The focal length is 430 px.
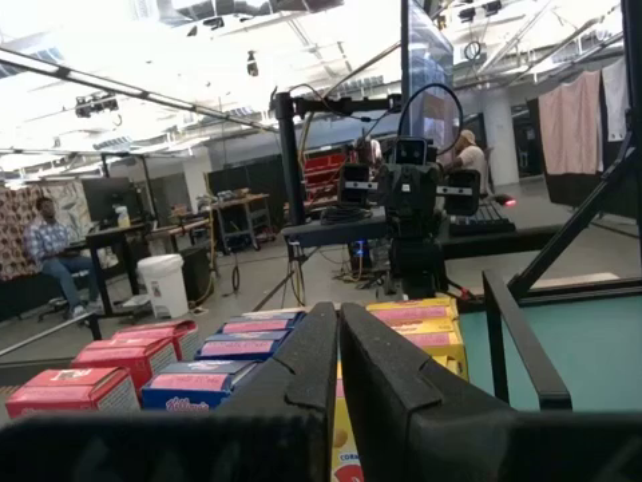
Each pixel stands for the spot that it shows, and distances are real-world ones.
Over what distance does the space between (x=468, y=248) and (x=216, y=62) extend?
4.141m

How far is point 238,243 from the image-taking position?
17.538ft

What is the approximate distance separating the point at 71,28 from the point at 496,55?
372.8cm

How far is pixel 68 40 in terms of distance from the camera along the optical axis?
312.4cm

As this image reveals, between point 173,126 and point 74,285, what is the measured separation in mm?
2024

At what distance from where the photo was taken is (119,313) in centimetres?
417.7

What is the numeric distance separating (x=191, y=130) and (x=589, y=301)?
480.5 cm

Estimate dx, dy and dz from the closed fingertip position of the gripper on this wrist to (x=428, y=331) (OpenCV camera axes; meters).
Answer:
(0.063, 0.037, 0.168)

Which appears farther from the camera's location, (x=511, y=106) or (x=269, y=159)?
(x=269, y=159)

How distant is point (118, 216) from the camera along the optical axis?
421.2cm

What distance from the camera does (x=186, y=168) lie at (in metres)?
4.985

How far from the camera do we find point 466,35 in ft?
14.072

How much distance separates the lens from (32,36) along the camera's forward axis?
2.837 m

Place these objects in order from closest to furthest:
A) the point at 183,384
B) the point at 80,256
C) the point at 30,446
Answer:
the point at 30,446 → the point at 183,384 → the point at 80,256

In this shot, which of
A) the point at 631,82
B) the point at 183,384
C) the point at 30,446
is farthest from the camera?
the point at 631,82

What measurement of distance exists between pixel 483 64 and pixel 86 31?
140.96 inches

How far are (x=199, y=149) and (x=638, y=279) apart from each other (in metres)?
4.811

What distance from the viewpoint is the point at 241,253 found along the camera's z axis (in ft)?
17.894

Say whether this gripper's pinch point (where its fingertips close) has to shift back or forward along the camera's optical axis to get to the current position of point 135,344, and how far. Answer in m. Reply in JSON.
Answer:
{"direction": "forward", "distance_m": 0.238}

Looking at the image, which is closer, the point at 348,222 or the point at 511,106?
the point at 348,222

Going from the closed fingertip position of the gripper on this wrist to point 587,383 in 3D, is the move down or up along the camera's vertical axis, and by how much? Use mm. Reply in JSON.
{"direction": "down", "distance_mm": 136}

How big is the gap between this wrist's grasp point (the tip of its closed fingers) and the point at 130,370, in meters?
0.276

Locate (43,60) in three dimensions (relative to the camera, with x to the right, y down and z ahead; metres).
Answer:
(-2.032, -1.317, 3.050)

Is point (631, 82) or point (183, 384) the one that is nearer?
point (183, 384)

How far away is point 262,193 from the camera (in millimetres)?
5181

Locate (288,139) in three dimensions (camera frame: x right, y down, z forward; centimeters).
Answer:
(-9.9, -29.8, 128.1)

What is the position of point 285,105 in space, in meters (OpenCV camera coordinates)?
(-0.105, -0.394, 1.258)
